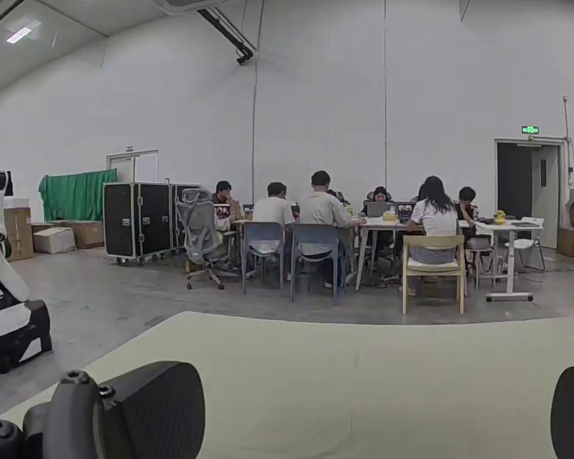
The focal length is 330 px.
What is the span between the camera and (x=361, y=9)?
18.712ft

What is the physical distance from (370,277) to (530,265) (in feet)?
8.292

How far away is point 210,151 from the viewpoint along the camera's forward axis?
6887mm

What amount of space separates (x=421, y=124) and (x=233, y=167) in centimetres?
379.3

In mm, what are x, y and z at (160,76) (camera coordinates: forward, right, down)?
(7201, -3167, -3463)

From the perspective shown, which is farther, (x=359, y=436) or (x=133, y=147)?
(x=133, y=147)

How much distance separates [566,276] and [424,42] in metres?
4.959

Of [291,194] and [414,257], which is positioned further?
[291,194]

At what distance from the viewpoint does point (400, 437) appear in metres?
0.645

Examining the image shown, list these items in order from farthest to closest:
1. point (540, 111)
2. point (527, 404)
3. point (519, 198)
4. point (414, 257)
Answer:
1. point (519, 198)
2. point (540, 111)
3. point (414, 257)
4. point (527, 404)

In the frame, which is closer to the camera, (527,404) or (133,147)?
(527,404)

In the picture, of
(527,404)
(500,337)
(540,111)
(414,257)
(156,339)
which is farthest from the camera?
(540,111)

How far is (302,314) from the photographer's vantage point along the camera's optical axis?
9.878ft

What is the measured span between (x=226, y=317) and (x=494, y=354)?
116.7cm

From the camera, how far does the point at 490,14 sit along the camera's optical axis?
4.898 m

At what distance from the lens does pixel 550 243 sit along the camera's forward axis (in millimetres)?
5358

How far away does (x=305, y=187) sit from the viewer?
20.747ft

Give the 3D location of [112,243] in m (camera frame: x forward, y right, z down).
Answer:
(5.238, -2.949, 0.258)

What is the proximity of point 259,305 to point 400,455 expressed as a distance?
2.796m

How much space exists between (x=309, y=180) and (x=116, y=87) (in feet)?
19.072

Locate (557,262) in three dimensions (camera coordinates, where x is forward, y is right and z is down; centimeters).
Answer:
(407.1, 420.5, 61.2)

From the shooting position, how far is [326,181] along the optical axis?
11.442ft

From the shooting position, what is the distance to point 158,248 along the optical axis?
5.703m
